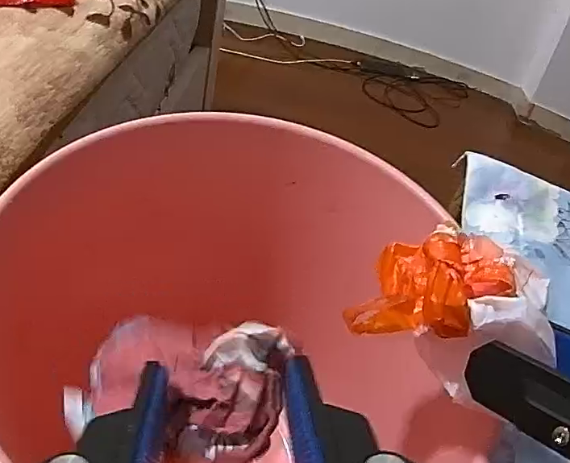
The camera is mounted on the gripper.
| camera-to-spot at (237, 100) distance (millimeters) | 1269 |
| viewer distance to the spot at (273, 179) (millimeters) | 271 |
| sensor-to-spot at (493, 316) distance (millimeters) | 129 |
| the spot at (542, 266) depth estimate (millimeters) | 278 |
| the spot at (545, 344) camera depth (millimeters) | 128 |
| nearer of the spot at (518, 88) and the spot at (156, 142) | spot at (156, 142) |
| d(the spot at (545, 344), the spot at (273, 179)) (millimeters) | 176 |
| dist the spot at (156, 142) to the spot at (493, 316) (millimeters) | 181 |
